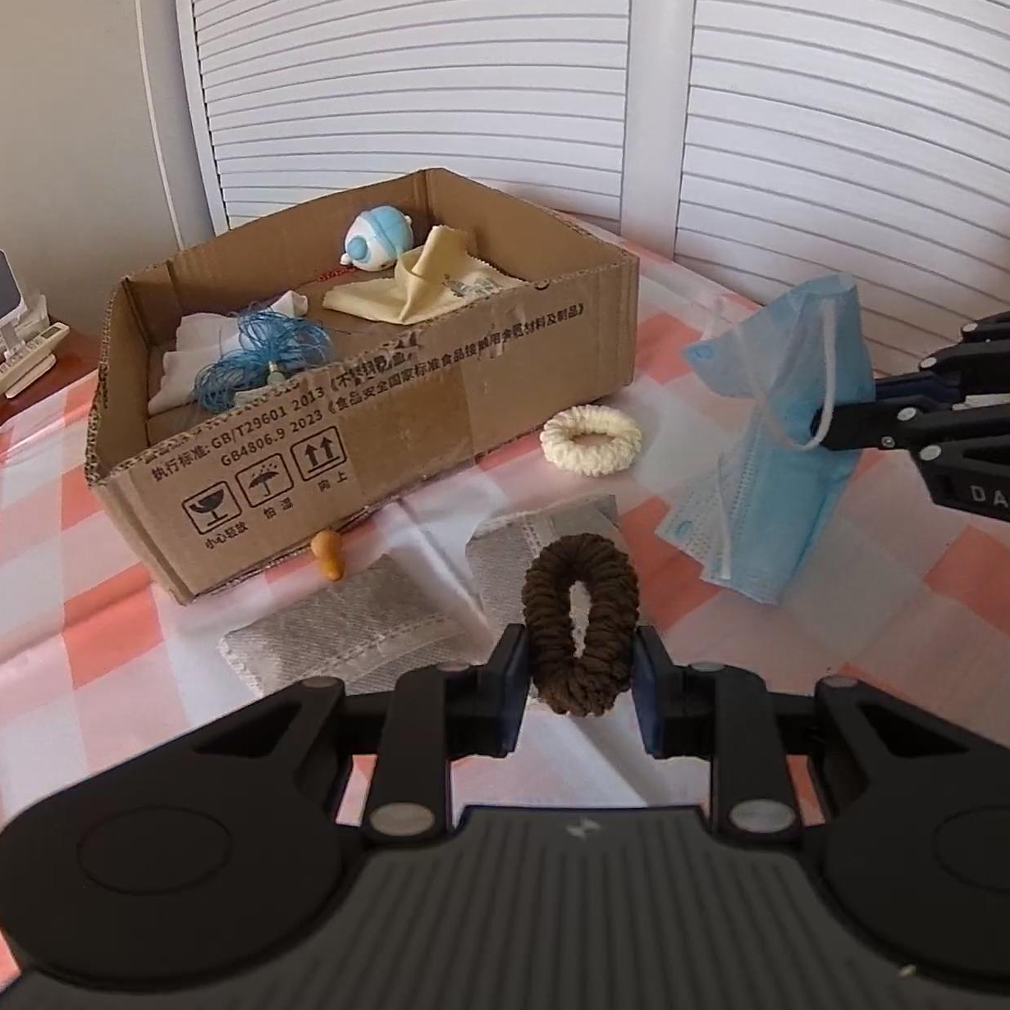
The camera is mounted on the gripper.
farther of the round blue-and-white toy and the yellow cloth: the round blue-and-white toy
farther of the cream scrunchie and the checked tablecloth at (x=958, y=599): the cream scrunchie
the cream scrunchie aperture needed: 49mm
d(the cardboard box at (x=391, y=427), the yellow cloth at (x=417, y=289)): 125mm
